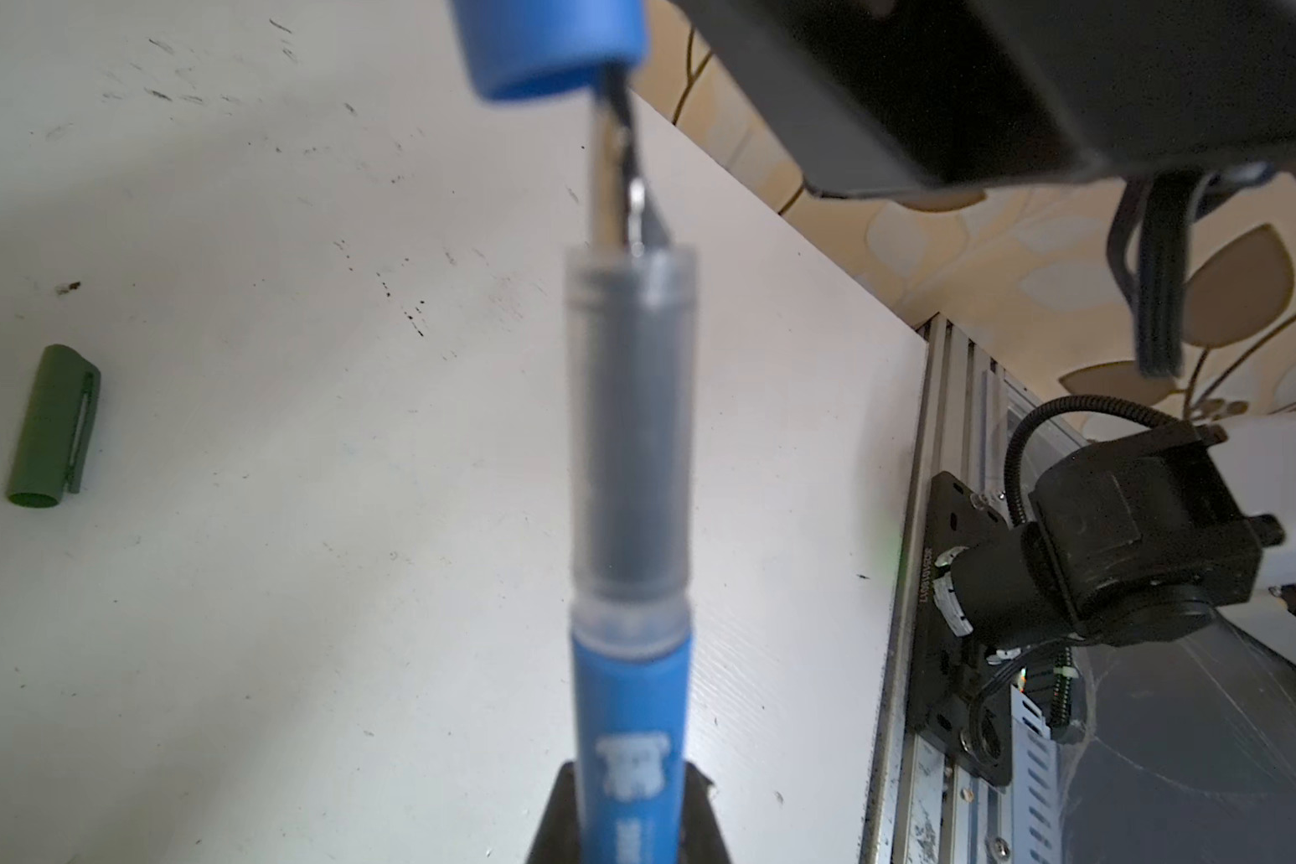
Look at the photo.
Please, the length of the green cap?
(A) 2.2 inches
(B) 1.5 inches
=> A
